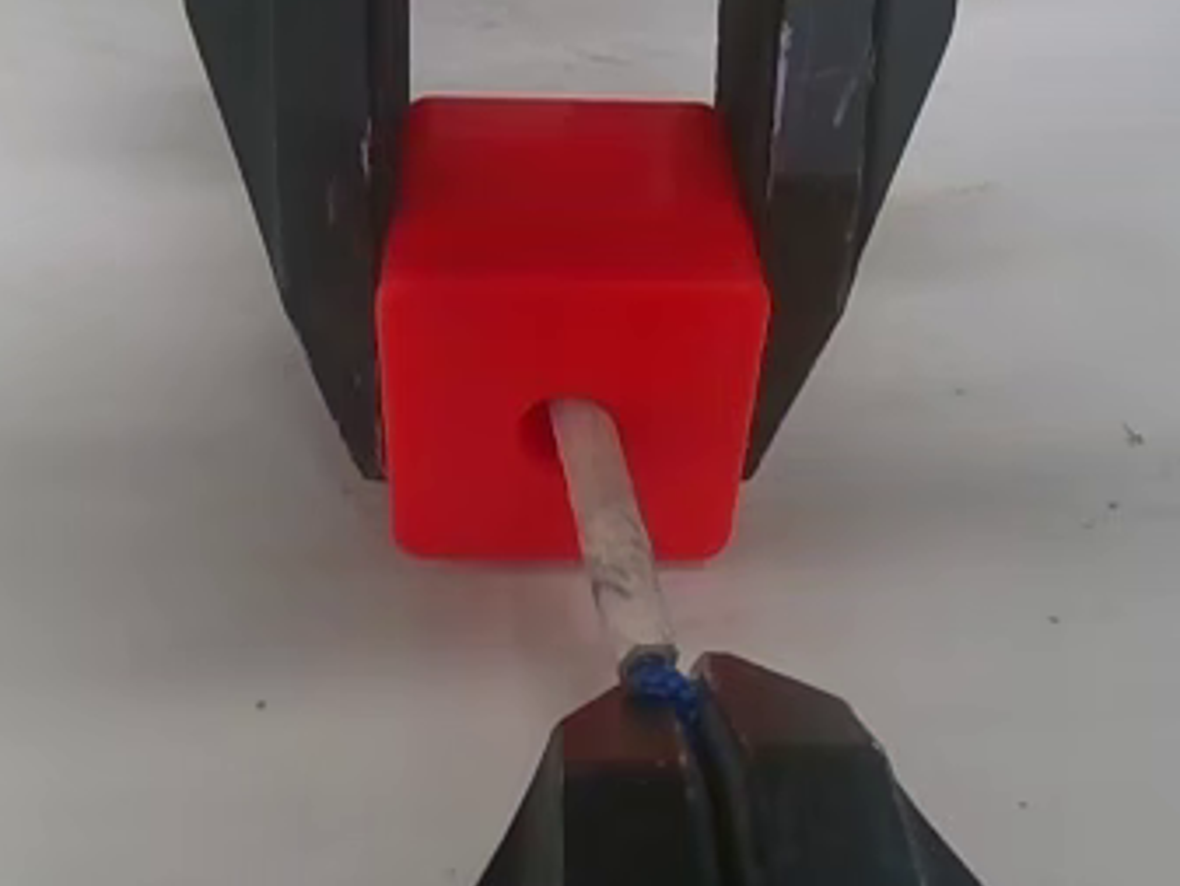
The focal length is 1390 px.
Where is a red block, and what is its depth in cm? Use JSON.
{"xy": [568, 253], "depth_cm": 9.8}
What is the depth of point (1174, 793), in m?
0.103
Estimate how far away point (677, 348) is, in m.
0.100
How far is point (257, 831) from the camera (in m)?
0.099
